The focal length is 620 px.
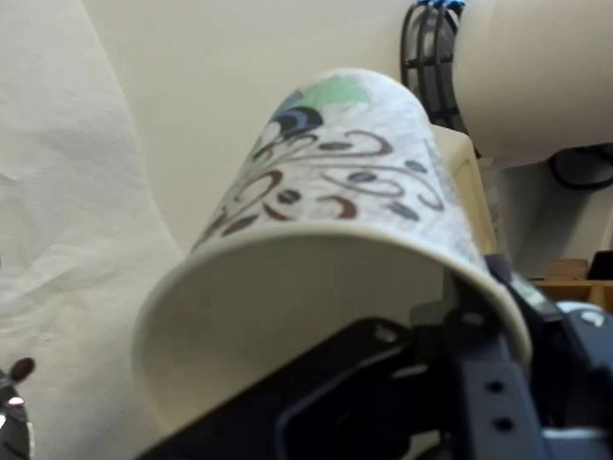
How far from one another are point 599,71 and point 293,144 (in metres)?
0.381

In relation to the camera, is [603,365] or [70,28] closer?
[603,365]

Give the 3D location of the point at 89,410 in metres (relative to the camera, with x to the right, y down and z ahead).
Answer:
(-0.091, 0.076, 0.273)

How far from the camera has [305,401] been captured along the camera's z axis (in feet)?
0.329

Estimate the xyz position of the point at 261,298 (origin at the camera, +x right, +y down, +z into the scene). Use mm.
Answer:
(-13, 20, 180)

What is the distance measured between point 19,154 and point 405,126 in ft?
0.525

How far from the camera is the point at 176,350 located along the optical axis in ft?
0.515

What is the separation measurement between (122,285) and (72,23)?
0.376ft

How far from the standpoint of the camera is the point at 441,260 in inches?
4.67

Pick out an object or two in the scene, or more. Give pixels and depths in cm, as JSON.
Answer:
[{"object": "pale paper cup", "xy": [348, 165], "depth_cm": 14.1}, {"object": "white paper towel", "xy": [57, 175], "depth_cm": 26.5}]

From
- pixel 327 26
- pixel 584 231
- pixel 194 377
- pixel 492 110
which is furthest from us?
pixel 584 231

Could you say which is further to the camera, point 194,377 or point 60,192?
point 60,192

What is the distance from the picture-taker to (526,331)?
0.407 ft

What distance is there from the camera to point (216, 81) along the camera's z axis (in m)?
0.343

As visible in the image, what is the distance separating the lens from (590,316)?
0.123 m

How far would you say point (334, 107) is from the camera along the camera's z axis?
0.580ft

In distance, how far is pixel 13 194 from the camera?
0.250 metres

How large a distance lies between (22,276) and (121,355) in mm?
58
